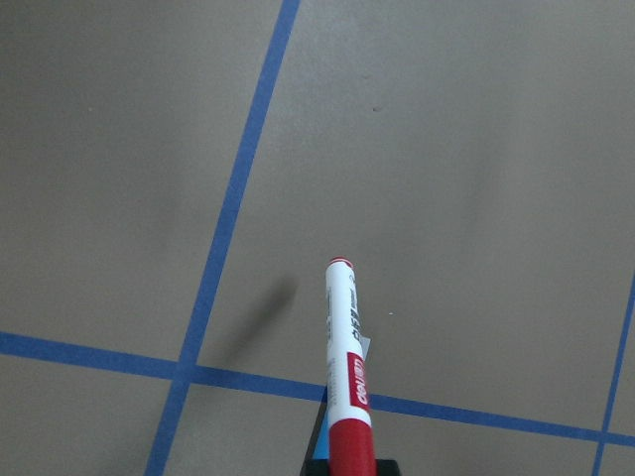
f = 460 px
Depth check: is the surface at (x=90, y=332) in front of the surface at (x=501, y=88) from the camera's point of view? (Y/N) Y.
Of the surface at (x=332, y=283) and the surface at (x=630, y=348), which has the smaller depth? The surface at (x=332, y=283).
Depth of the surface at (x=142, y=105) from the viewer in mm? Around 239 mm.
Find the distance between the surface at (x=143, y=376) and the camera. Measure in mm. Around 243 mm.
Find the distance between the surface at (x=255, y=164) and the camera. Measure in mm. Around 267 mm.
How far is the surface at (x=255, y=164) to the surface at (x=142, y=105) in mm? Around 67 mm.
